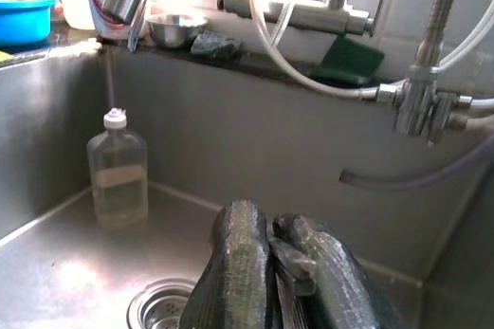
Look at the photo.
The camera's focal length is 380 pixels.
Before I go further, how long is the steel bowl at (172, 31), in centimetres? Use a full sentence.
Measured end to end, the steel bowl at (172, 31) is approximately 7.2 centimetres.
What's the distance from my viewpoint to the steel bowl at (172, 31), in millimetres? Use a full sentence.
Measured from the camera, the steel bowl at (172, 31) is 512 millimetres away.
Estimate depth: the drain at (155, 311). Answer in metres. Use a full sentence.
Relative to the camera, the drain at (155, 311) sits at a depth of 0.463 metres.
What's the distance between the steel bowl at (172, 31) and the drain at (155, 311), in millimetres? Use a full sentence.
The straight-line distance between the steel bowl at (172, 31) and the drain at (155, 311) is 367 millimetres.
